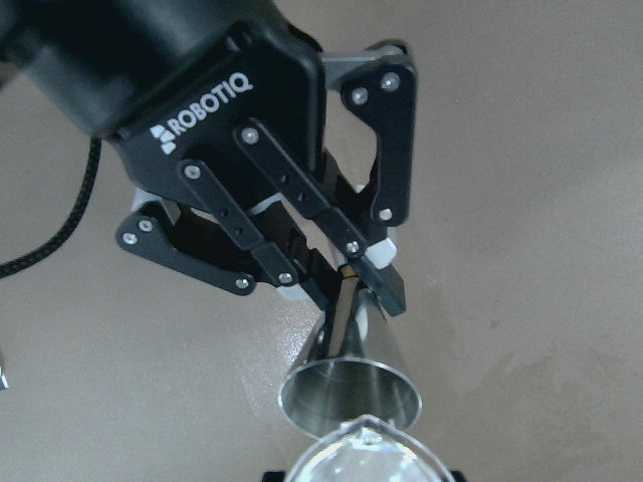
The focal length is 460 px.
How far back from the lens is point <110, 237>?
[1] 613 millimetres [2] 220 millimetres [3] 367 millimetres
[3] 367 millimetres
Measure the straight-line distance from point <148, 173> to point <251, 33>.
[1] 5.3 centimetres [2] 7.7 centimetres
[1] 5.3 centimetres
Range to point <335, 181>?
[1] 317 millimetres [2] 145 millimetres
[2] 145 millimetres
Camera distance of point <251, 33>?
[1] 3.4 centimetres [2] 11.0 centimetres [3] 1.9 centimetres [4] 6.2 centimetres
[2] 11.0 centimetres
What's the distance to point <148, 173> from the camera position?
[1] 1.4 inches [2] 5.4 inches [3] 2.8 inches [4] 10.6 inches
[2] 5.4 inches
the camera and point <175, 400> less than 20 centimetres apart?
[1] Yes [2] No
[2] No
